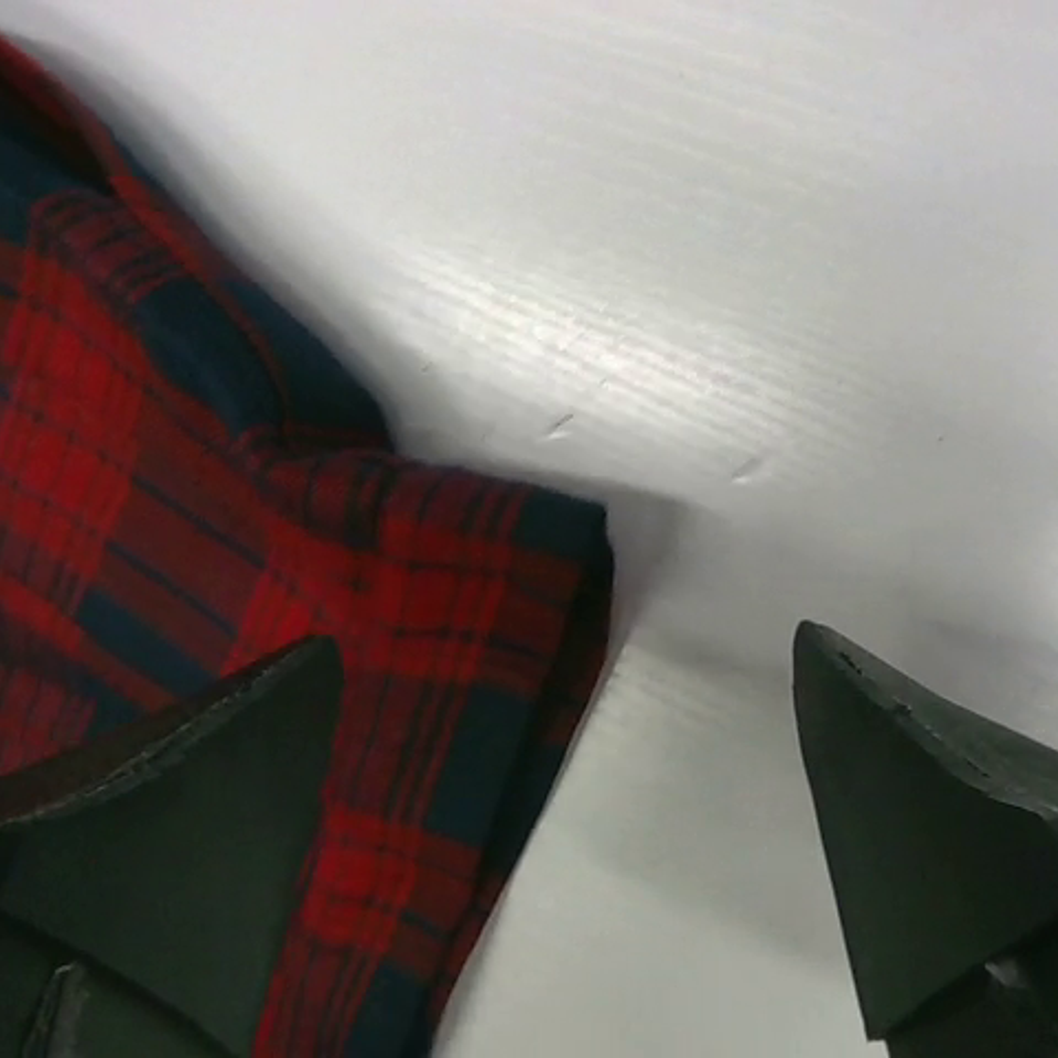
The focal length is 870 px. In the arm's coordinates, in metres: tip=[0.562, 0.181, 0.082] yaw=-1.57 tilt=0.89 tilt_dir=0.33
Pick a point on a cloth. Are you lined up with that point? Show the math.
Cloth: pixel (146, 486)
Going straight down, the gripper lands at: (645, 614)
Gap right in the picture ≈ -0.127 m
Gap up in the picture ≈ 0.029 m
Picture right, in the arm's axes = (cos(yaw), sin(yaw)) = (cos(-1.57), sin(-1.57)) = (0.001, -1.000)
Picture up, in the arm's axes = (-sin(yaw), cos(yaw)) = (1.000, 0.001)
Move = gap right × picture right + gap up × picture up = -0.127 × (0.001, -1.000) + 0.029 × (1.000, 0.001) = (0.029, 0.127) m
Goal = tip + move = (0.562, 0.181) + (0.029, 0.127) = (0.591, 0.308) m
Distance to move = √(0.029² + 0.127²) = 0.130 m
Lined up (within 0.02 m)? 0.130 ≥ 0.02, so no
